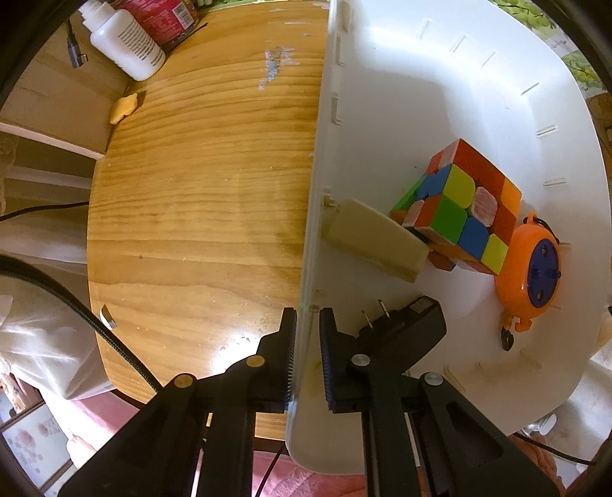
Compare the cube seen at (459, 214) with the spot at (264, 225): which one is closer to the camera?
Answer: The cube seen at (459, 214)
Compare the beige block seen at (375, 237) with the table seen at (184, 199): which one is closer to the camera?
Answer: The beige block
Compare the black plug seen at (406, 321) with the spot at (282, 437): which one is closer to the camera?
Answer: The black plug seen at (406, 321)
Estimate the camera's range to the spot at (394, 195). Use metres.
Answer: 0.168m
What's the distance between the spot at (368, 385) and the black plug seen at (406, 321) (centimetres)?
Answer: 9.6cm
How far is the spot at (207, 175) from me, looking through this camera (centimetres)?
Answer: 18.1cm
